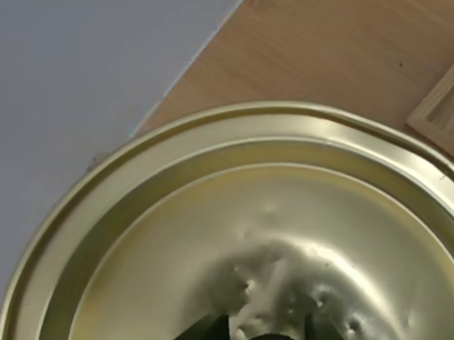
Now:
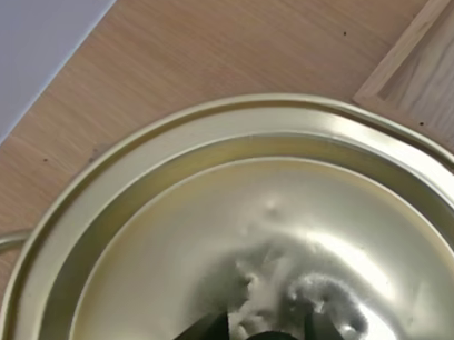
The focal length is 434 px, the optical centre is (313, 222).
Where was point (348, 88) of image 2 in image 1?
[403, 112]
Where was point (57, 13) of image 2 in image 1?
[168, 46]
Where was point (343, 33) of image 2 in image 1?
[399, 64]
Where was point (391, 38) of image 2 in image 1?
[440, 69]
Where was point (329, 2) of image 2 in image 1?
[389, 38]
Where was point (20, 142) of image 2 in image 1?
hidden
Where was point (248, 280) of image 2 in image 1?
moved
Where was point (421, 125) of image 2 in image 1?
out of view
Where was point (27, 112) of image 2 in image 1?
[143, 124]
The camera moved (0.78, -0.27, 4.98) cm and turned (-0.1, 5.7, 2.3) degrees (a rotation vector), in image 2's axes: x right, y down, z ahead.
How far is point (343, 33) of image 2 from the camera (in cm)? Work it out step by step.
Same point in image 1: (399, 64)
Lens distortion: small
Corrected for the turn = (399, 64) rotated by (0.1, -5.7, -2.3) degrees = (349, 63)
Shift in y = 63 - 33 = 30 px
Pixels from centre = 63 - 222 = -159 px
Depth = (focal length * move down - pixels from centre * move ahead) / shift = (434 * (-0.27) - (-159) * 4.98) / 30 = (-117.18 - (-791.82)) / 30 = 674.64 / 30 = 22.5 cm
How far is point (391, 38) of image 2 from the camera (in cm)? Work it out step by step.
Same point in image 1: (440, 69)
Lens distortion: small
Corrected for the turn = (440, 69) rotated by (0.1, -5.7, -2.3) degrees = (388, 68)
Shift in y = 68 - 38 = 30 px
Pixels from centre = 68 - 222 = -154 px
Depth = (focal length * move down - pixels from centre * move ahead) / shift = (434 * (-0.27) - (-154) * 4.98) / 30 = (-117.18 - (-766.92)) / 30 = 649.74 / 30 = 21.7 cm
